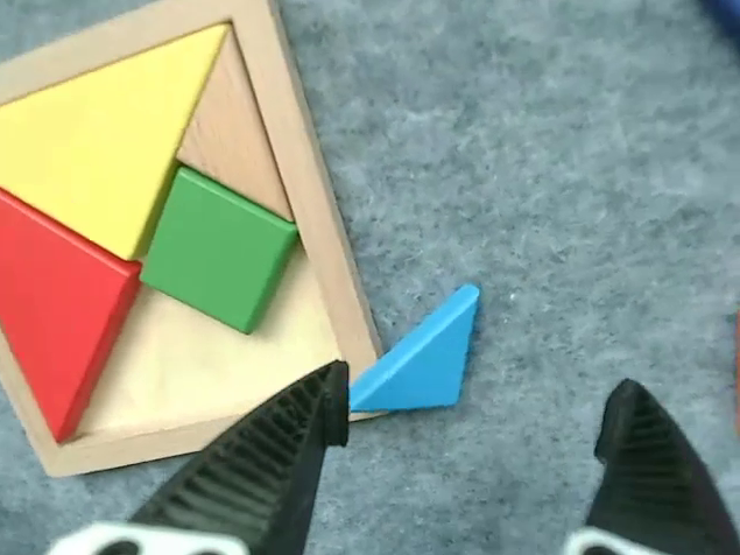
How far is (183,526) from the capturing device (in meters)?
0.078

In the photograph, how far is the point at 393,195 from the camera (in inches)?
5.53

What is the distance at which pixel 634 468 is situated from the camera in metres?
0.089

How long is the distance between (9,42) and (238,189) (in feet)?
0.262

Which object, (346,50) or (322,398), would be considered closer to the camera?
(322,398)

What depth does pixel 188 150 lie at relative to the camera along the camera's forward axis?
5.38 inches

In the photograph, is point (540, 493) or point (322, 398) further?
point (540, 493)

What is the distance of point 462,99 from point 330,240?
0.049 metres

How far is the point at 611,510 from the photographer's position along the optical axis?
8.0 centimetres

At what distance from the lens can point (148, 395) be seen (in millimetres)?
169

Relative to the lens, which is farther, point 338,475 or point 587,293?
point 338,475

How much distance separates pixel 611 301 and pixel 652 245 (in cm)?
1.7

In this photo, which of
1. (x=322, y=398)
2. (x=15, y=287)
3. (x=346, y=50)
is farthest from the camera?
(x=15, y=287)

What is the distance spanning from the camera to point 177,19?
0.129 meters

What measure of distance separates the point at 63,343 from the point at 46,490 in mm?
69

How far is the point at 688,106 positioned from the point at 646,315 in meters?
0.052

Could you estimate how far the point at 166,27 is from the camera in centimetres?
13.0

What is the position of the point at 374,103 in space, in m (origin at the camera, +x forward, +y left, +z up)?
(0.135, -0.001, 0.045)

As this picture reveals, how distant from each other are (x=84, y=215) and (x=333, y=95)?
0.248ft

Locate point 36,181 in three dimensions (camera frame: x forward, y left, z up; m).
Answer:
(0.146, 0.091, 0.026)

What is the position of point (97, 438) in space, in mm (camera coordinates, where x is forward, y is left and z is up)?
(172, 88, -52)

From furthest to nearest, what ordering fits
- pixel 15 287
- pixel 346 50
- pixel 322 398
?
1. pixel 15 287
2. pixel 346 50
3. pixel 322 398

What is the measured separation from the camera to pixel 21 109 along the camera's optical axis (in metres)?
0.142
